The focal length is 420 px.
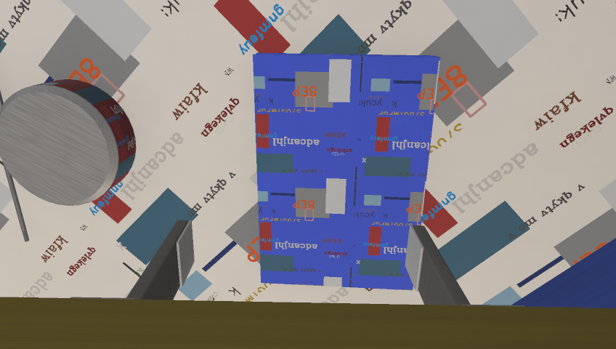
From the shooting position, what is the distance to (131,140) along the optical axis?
0.992 feet

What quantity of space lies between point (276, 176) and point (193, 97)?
0.265 feet

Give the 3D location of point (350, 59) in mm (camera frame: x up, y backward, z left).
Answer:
(73, -271, -27)

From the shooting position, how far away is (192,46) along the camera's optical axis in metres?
0.287

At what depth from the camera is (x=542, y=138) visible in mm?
292

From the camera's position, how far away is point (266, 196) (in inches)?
12.15

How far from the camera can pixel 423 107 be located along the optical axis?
27.8 cm

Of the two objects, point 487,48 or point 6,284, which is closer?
point 487,48

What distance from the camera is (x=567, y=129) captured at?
0.289m

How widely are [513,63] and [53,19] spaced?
308 millimetres

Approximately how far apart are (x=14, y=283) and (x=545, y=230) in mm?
438

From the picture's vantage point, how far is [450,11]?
0.268 m

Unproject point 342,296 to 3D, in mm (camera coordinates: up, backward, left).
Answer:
(-100, -349, -28)

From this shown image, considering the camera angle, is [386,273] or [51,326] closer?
[51,326]

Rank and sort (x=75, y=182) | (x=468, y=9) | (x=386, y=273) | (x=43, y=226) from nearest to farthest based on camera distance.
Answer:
(x=468, y=9)
(x=75, y=182)
(x=386, y=273)
(x=43, y=226)

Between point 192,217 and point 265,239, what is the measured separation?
0.062m

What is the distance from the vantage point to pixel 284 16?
0.907 ft
